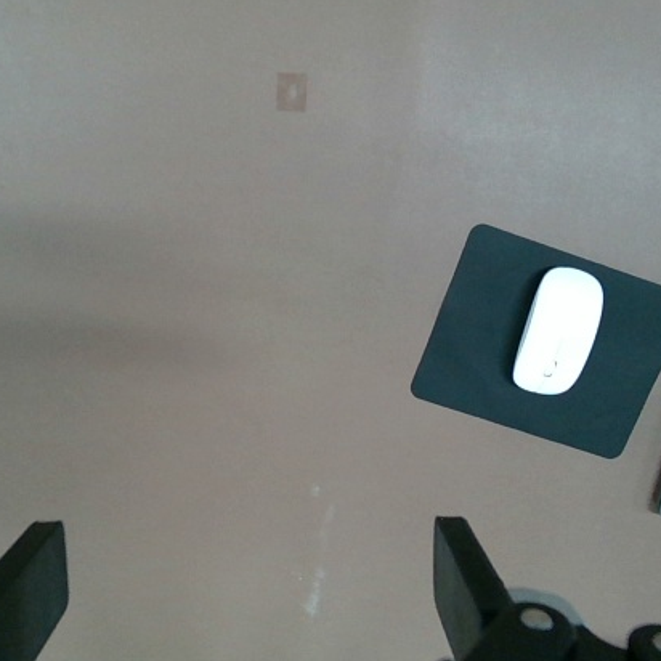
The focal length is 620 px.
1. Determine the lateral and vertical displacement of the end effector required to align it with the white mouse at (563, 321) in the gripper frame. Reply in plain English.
23.8 centimetres to the right and 0.9 centimetres up.
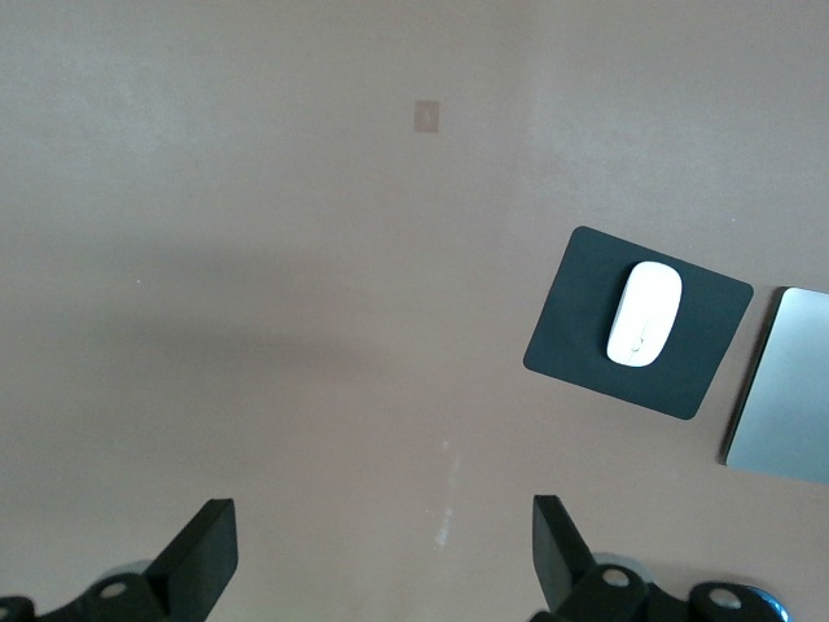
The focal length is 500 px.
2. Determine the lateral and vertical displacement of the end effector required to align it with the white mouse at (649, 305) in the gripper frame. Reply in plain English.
24.7 centimetres to the right and 4.3 centimetres up.
